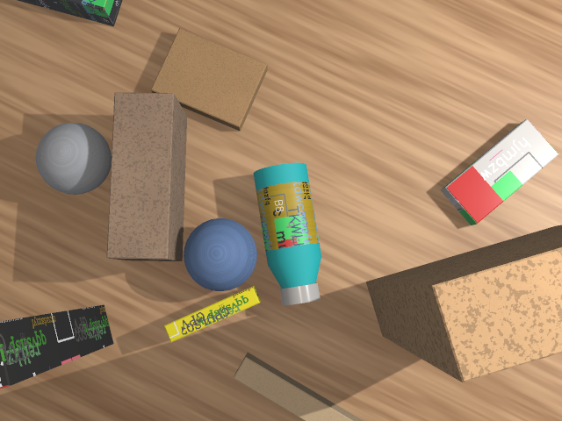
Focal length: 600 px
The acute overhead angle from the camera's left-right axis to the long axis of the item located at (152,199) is 89°.
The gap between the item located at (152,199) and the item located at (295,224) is 5.8 centimetres.
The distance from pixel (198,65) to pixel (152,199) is 13.1 centimetres.
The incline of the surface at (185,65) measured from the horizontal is 0°.
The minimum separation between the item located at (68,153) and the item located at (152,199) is 1.2 centimetres.
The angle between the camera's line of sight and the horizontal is 84°.
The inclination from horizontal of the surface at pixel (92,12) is 90°.
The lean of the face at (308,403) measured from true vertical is 90°.
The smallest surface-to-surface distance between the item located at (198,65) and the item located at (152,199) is 0.6 centimetres.
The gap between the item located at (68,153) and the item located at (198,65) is 5.5 centimetres.
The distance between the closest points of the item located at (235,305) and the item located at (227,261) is 0.4 centimetres.
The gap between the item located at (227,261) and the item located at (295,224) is 0.7 centimetres.
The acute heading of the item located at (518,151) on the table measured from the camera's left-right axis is 40°.
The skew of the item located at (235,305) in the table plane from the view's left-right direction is 24°.
